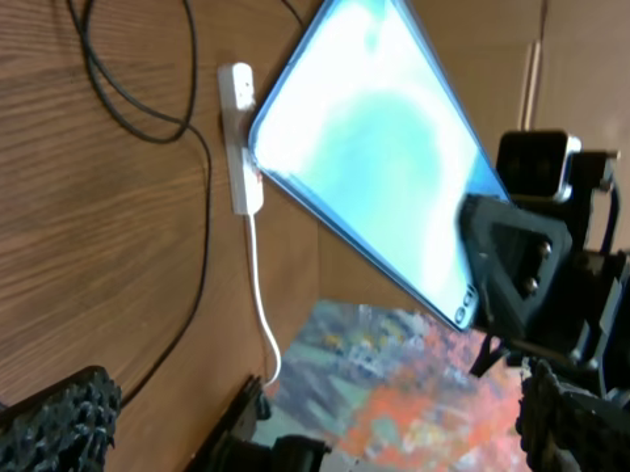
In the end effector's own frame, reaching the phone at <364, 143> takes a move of 1.4 cm to the right, 3.9 cm up and 6.7 cm forward.
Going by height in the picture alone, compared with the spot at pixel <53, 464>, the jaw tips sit higher.
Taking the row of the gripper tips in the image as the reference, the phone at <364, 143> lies above it.
